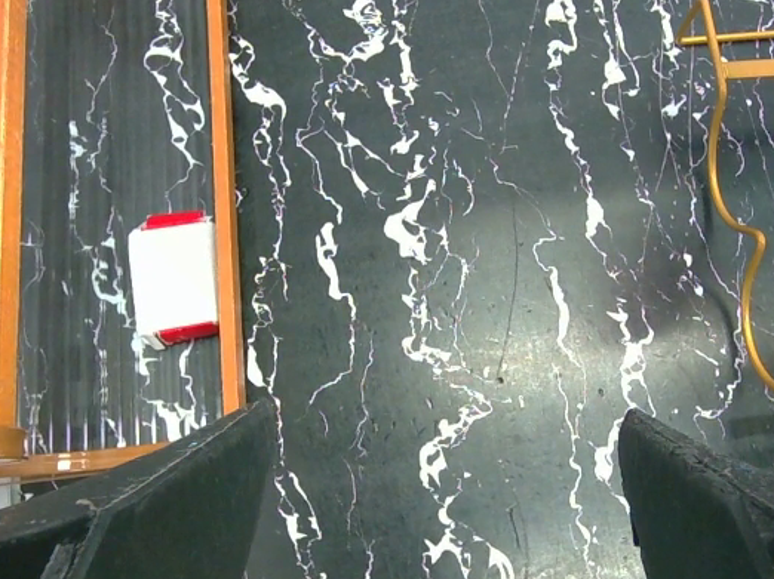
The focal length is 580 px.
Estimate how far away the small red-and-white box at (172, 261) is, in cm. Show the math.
Actual size: about 8.1 cm
Edge pixels: (168, 213), (180, 341)
Size in the image = sqrt((180 - 168)^2 + (341 - 213)^2) = 129 px
Distance from the camera = focal length * actual size / size in the image = 580 * 8.1 / 129 = 36.4 cm
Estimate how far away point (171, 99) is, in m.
0.393
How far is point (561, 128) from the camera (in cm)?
39.9
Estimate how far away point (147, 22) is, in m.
0.403
